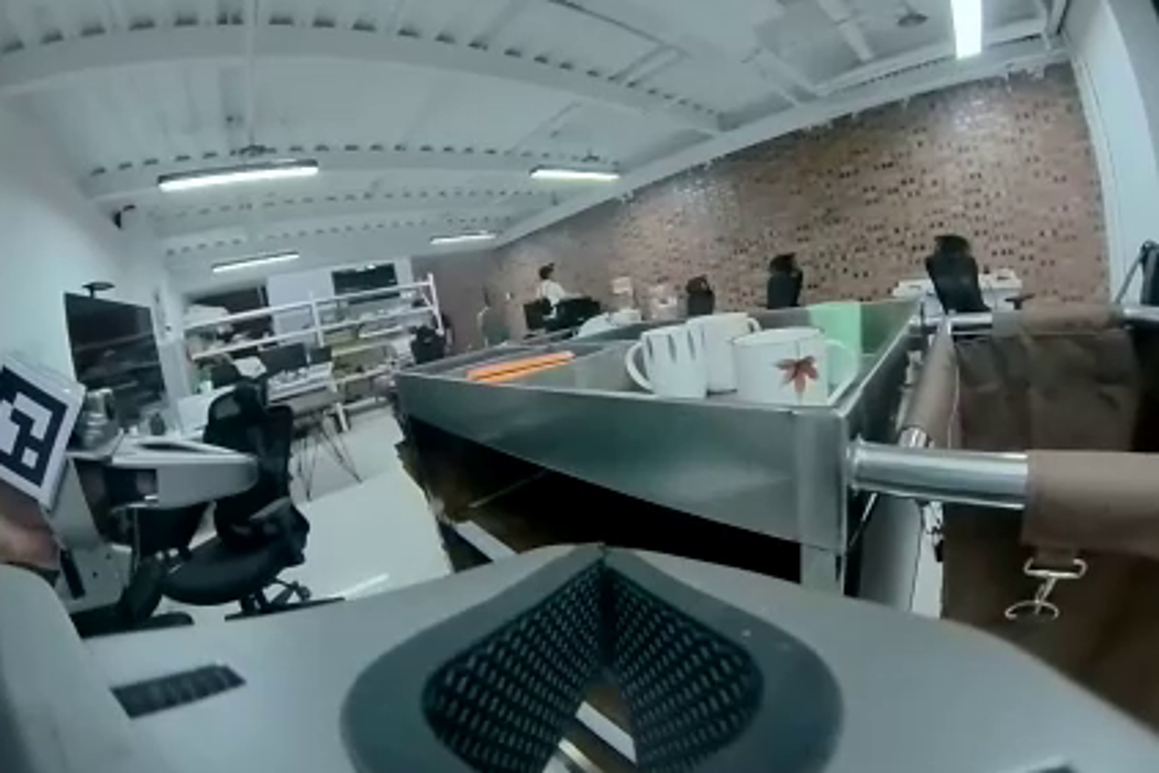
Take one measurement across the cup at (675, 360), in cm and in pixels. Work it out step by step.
Physical size: about 10.6 cm
Edge pixels: (626, 360), (705, 360)
Apparent size = 705 - 626 = 79 px
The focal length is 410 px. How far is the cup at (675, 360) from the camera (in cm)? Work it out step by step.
Depth = focal length * physical size / apparent size = 410 * 10.6 / 79 = 55.0 cm
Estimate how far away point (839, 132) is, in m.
3.427
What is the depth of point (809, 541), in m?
0.200
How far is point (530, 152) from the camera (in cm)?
449.1
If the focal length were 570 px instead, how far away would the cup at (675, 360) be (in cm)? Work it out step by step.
Depth = focal length * physical size / apparent size = 570 * 10.6 / 79 = 76.5 cm
